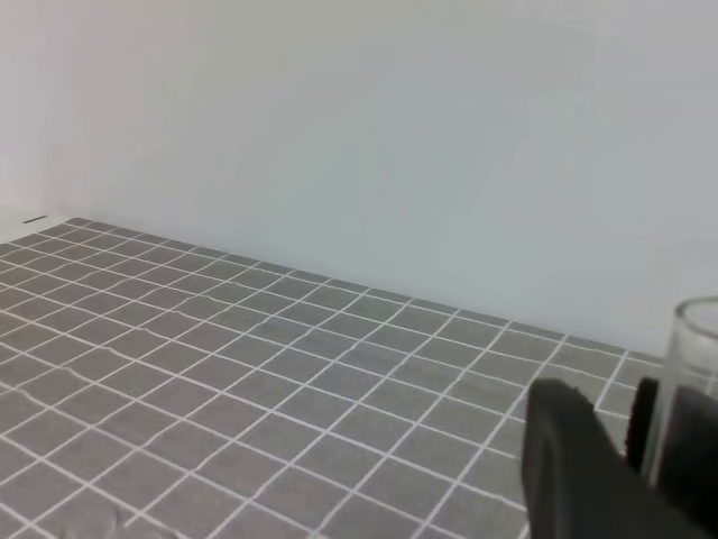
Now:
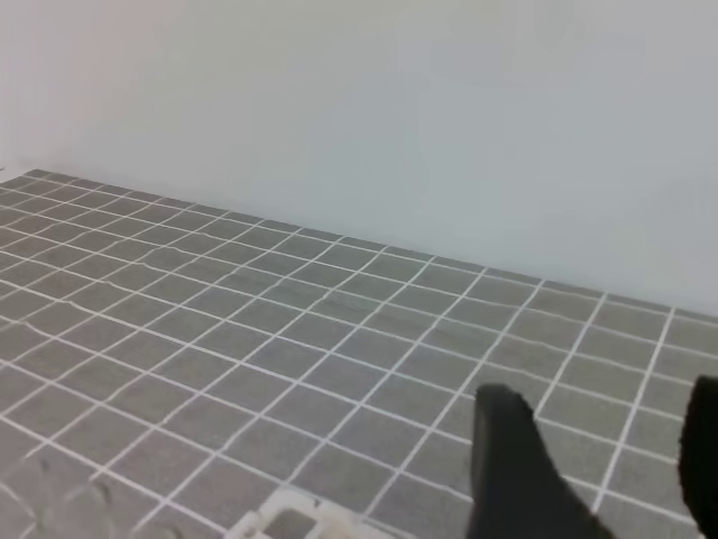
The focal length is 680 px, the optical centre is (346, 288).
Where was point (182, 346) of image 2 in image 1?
[215, 393]
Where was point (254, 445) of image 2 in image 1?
[284, 493]
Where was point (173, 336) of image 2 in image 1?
[207, 383]
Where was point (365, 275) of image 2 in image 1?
[391, 327]
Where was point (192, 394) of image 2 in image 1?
[225, 441]
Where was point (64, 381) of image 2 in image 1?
[104, 425]
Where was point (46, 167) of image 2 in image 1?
[86, 216]
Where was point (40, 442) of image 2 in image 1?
[81, 486]
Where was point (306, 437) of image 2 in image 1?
[335, 487]
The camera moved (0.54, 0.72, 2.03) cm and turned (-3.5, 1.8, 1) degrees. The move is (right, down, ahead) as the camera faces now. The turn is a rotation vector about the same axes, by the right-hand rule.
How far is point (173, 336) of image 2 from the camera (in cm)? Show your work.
Same point in image 1: (207, 383)
Lens distortion: small
Without the rotation = (207, 383) rotated by (3.5, -1.8, -1) degrees = (187, 344)
Shift in x = 187 - 173 = 14 px
Pixels from centre = 187 - 346 = -159 px
Depth = (focal length * move right - pixels from centre * move ahead) / shift = (680 * 0.54 - (-159) * 2.03) / 14 = (367.2 - (-322.77)) / 14 = 689.97 / 14 = 49.3 cm
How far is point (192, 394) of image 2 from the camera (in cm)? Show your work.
Same point in image 1: (225, 441)
Lens distortion: small
Without the rotation = (225, 441) rotated by (3.5, -1.8, -1) degrees = (207, 401)
Shift in x = 207 - 192 = 15 px
Pixels from centre = 207 - 346 = -139 px
Depth = (focal length * move right - pixels from centre * move ahead) / shift = (680 * 0.54 - (-139) * 2.03) / 15 = (367.2 - (-282.17)) / 15 = 649.37 / 15 = 43.3 cm
